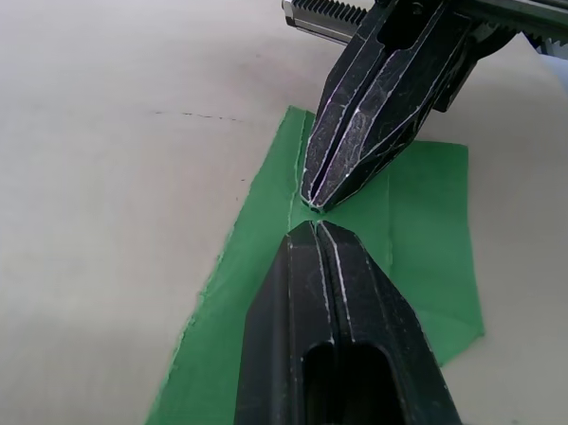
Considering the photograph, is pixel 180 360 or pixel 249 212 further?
pixel 249 212

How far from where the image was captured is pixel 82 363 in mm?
83

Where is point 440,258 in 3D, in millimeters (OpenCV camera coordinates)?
(46, 14, 109)

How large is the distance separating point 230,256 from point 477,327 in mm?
68

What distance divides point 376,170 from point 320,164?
0.016 metres

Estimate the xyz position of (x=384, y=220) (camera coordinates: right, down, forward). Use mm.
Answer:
(31, 2, 114)

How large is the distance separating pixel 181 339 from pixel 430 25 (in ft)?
0.346

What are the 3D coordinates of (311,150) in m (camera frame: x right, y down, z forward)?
(0.008, -0.018, 0.109)

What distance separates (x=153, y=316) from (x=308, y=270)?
4.5 centimetres

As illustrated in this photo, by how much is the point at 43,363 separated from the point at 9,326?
0.045 feet

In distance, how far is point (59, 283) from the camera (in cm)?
9.4

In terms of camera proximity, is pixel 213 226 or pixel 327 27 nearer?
pixel 213 226

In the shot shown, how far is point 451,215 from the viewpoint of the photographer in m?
0.118

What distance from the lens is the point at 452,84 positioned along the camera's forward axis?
11.7 centimetres

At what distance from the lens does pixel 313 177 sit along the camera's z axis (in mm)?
107

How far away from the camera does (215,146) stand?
0.424ft

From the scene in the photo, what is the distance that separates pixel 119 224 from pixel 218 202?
0.029 meters

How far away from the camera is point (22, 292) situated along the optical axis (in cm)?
9.2

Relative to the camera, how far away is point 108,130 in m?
0.131

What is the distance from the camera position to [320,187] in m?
0.102

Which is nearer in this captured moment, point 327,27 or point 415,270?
point 415,270
